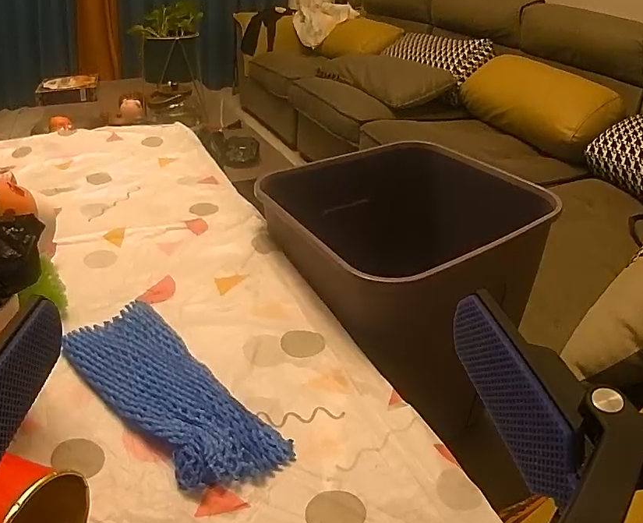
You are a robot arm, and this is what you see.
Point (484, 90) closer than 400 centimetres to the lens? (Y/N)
Y
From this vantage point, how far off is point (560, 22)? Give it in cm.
about 155.4 centimetres
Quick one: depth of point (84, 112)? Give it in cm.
about 141.2 centimetres
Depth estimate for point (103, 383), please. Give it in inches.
about 11.0 inches
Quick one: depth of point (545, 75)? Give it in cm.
about 151.1 centimetres
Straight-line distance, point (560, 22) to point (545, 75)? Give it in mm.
about 292 millimetres
